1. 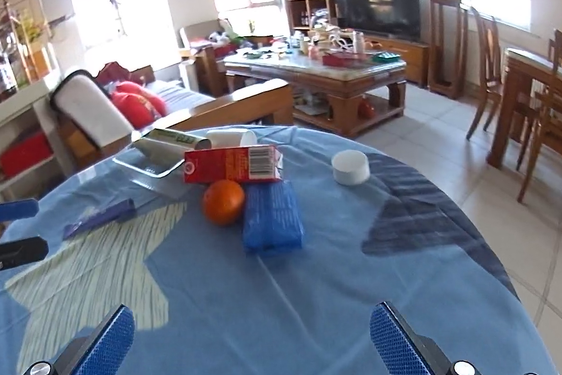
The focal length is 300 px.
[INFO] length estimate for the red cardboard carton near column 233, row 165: 3.6 inches
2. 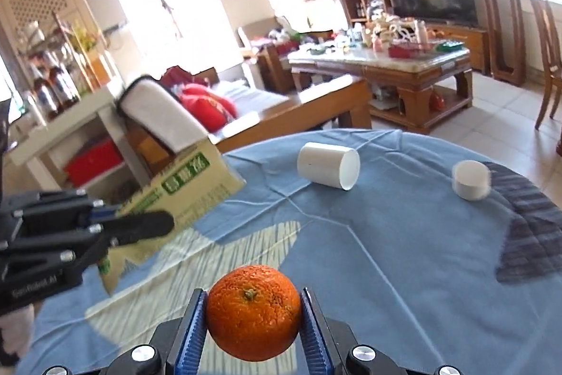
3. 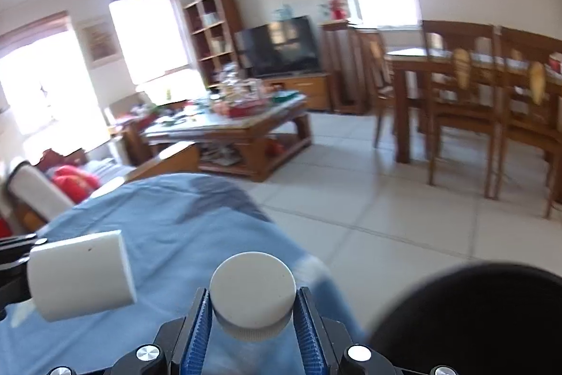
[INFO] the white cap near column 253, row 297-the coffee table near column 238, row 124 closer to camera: The white cap
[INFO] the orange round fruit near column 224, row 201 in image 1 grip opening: 1.5 inches
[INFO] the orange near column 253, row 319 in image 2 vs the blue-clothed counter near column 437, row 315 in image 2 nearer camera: The orange
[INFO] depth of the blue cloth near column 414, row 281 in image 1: 7.0 inches
